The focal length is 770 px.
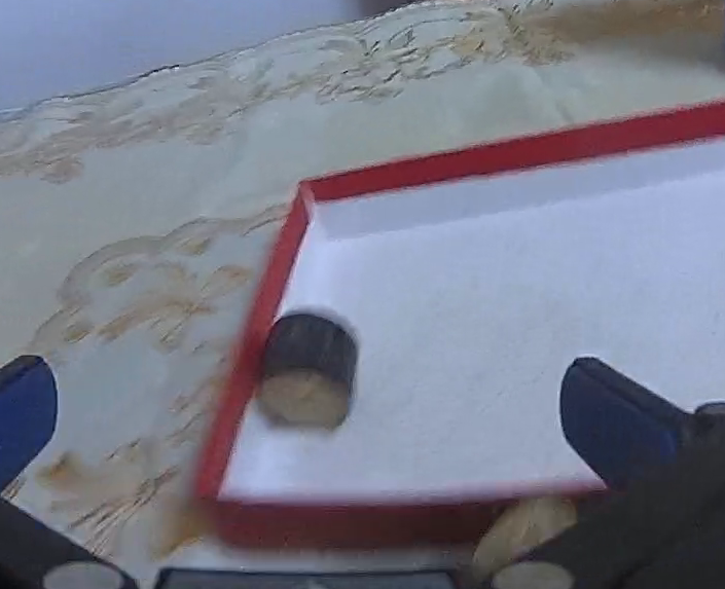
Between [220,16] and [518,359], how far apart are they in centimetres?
78.8

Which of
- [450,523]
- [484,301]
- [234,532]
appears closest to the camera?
[450,523]

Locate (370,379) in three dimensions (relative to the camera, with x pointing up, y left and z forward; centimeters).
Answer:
(-3.3, -0.3, 29.4)

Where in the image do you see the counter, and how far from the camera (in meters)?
(44,206), 0.505 meters

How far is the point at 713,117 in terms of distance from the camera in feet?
1.062

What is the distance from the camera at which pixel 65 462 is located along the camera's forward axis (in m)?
0.294

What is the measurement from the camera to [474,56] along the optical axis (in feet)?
1.730

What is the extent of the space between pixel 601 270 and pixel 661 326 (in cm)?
4.3

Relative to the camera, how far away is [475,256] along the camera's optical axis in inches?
13.24

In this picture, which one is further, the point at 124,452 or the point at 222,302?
the point at 222,302

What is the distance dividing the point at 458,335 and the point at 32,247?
298 mm

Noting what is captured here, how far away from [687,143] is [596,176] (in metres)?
0.047

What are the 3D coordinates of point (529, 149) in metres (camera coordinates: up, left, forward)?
(0.065, -0.078, 0.345)

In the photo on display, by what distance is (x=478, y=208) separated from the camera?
1.175 feet

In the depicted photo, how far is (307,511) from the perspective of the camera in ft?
0.709

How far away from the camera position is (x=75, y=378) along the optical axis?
0.339 m

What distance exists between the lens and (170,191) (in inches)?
18.61

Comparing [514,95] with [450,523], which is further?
[514,95]
